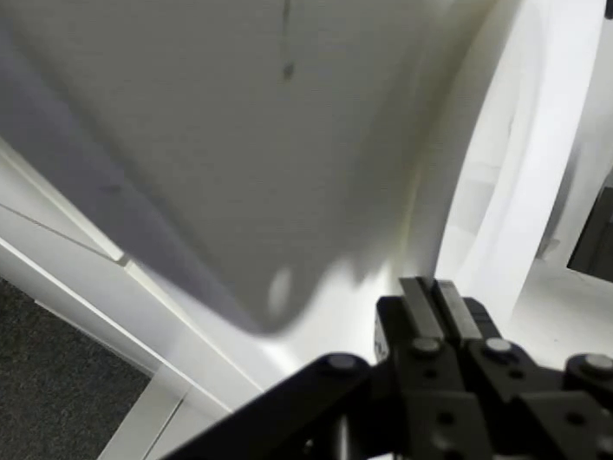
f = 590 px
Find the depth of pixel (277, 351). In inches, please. Estimated at 5.9 in.
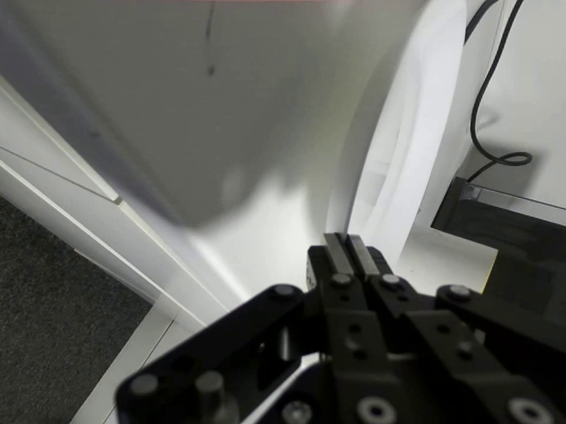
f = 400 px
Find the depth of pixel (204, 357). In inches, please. Estimated at 3.6 in.
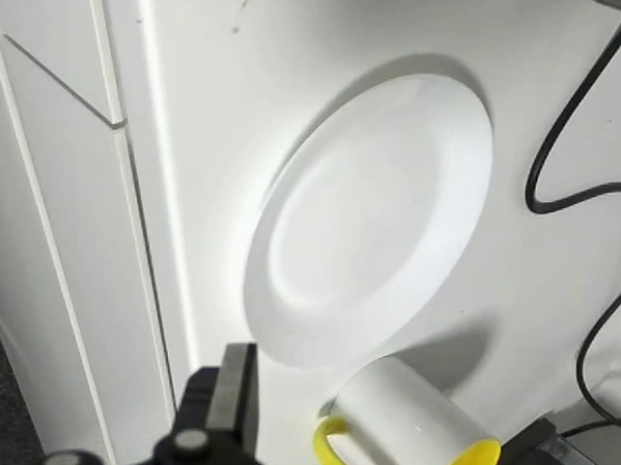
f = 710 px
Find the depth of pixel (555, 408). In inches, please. Estimated at 33.0 in.
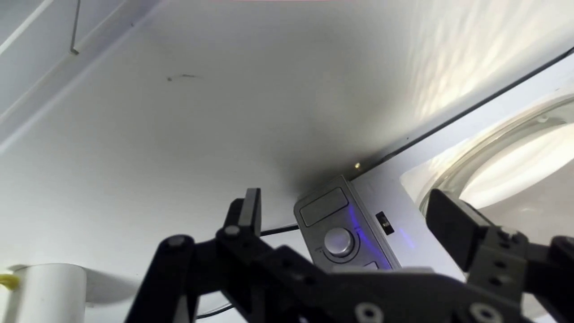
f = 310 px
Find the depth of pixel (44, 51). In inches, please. Estimated at 7.3 in.
